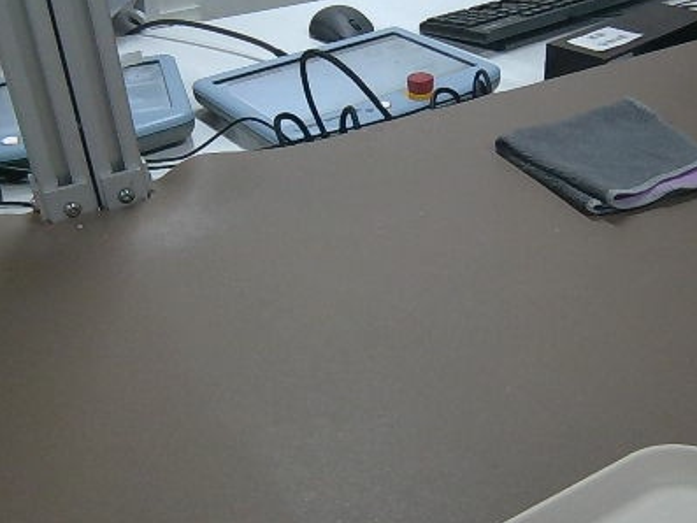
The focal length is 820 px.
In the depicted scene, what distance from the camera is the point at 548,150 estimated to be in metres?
0.548

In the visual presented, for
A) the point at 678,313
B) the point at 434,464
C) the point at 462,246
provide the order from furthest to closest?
the point at 462,246 → the point at 678,313 → the point at 434,464

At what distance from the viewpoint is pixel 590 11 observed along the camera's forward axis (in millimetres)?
1147

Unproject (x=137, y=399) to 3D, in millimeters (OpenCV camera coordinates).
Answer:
(-95, 63, 384)

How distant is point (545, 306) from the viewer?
1.385ft

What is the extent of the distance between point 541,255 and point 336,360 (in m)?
0.143

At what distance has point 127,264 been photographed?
481mm

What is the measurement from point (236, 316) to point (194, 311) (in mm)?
23

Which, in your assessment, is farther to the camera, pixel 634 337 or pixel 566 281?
pixel 566 281

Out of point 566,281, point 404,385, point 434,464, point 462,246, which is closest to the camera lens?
point 434,464

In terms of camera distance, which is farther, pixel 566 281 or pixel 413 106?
pixel 413 106

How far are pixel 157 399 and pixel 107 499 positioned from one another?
2.28 inches

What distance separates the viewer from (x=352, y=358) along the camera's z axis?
0.397m

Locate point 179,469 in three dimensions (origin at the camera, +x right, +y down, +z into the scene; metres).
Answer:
(-0.069, 0.086, 0.345)

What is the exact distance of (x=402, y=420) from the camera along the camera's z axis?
1.178 feet

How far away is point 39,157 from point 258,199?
0.432ft

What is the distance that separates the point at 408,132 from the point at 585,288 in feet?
0.751

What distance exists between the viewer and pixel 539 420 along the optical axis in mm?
353

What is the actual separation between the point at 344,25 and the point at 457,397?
0.842 metres

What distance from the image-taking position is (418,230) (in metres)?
0.493

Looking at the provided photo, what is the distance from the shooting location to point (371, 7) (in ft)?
4.077

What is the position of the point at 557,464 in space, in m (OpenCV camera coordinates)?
(0.086, 0.083, 0.331)
